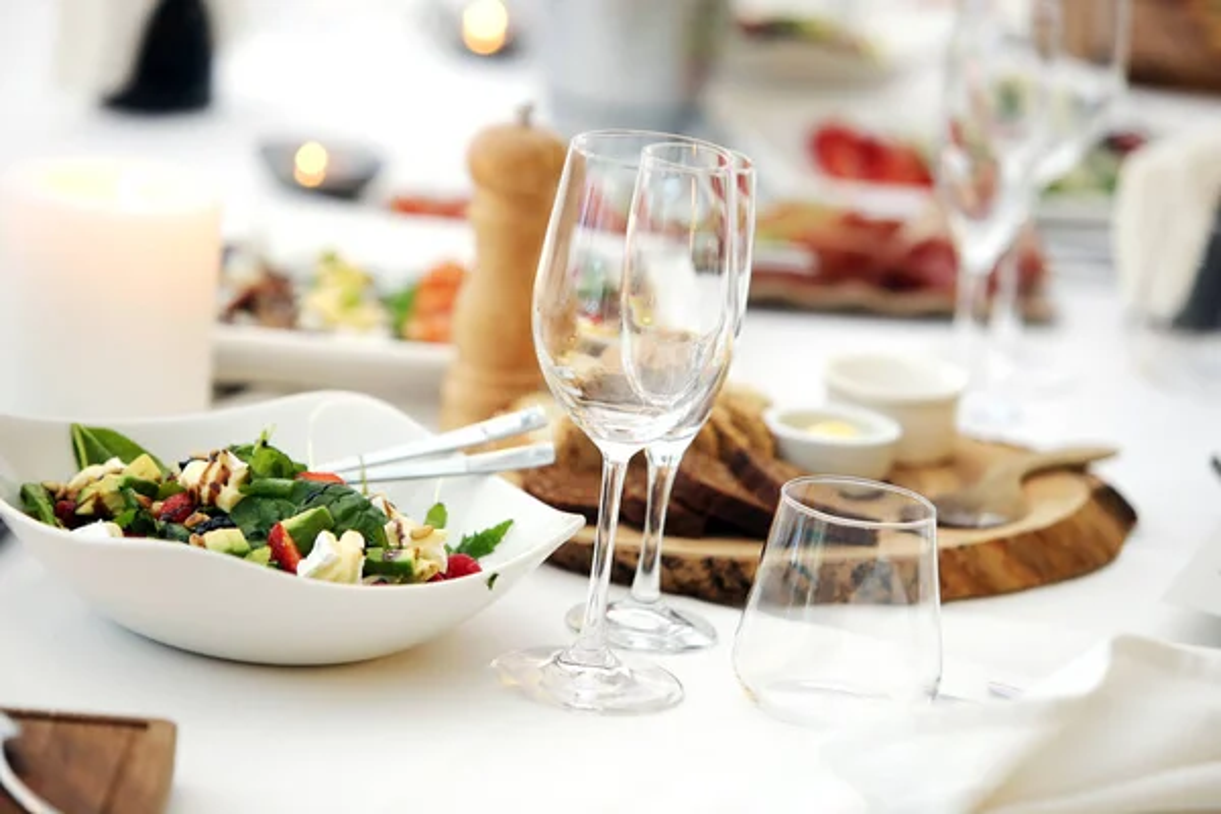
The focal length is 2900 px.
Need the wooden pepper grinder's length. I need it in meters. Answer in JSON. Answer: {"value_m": 0.15}
